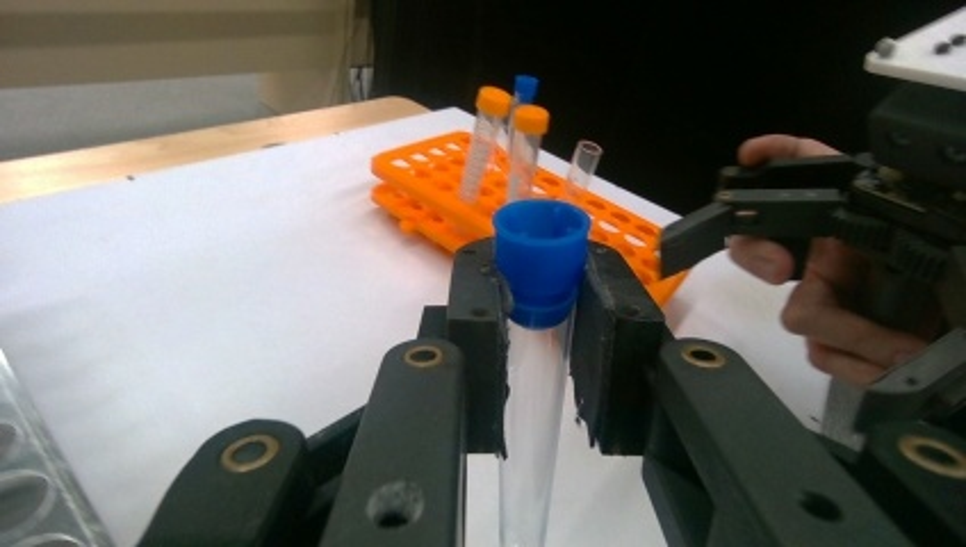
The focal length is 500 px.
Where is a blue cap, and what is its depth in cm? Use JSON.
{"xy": [541, 226], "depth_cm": 10.5}
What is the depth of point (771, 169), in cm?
23.4
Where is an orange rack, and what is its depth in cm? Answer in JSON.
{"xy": [418, 167], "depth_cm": 39.5}
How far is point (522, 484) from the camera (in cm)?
11.1
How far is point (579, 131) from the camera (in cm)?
122.6
